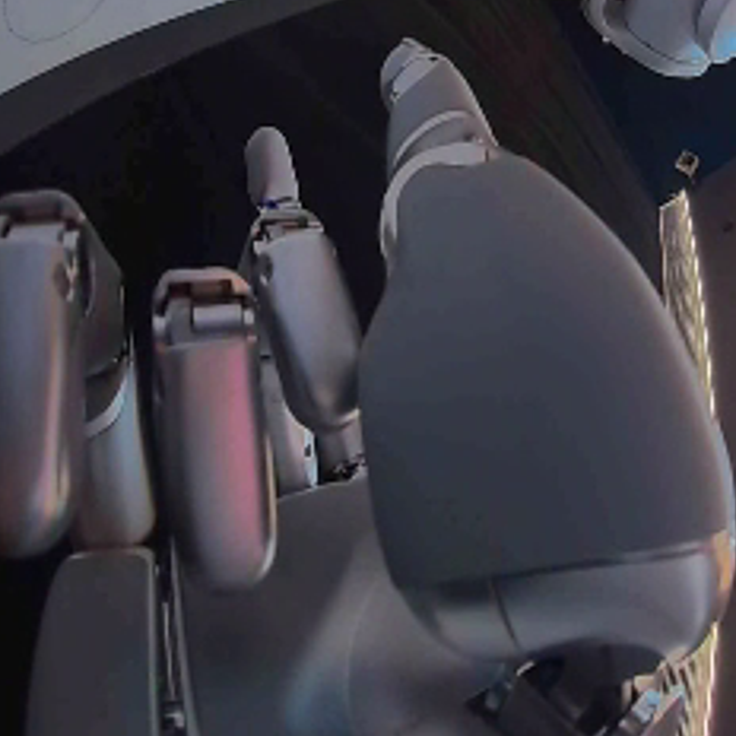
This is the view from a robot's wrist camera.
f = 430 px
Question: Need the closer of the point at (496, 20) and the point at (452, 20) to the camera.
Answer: point at (452, 20)

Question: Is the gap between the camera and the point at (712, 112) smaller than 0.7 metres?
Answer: No

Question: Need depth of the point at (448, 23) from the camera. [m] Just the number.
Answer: 1.21

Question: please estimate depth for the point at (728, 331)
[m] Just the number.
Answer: 1.35

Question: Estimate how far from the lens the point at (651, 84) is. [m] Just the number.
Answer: 1.79

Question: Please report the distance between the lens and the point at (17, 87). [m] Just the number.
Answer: 0.17

